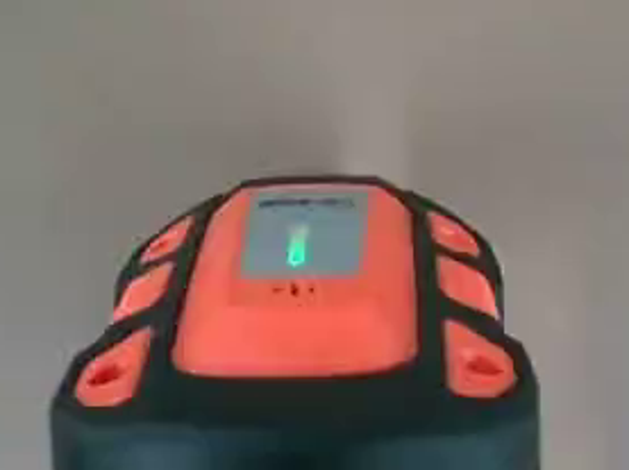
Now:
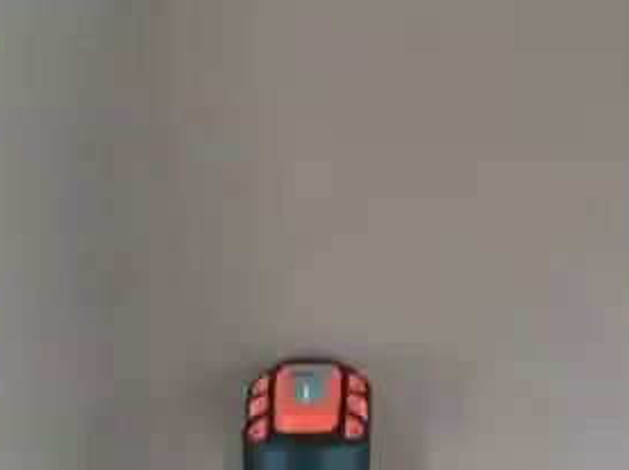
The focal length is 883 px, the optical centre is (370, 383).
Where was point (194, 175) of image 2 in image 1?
out of view
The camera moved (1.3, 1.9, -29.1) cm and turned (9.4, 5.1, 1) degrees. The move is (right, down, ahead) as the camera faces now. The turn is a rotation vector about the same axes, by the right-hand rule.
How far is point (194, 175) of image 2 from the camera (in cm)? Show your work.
Same point in image 1: out of view, so can't triangulate
Estimated depth ≈ 52.4 cm
